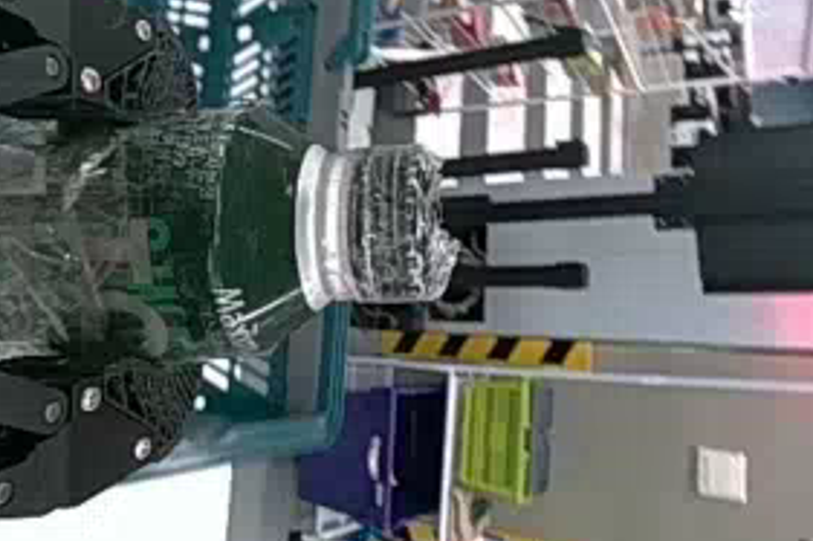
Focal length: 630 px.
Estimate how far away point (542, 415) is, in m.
1.92
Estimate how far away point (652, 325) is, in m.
1.95
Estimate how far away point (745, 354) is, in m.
1.79
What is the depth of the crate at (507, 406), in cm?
169.9
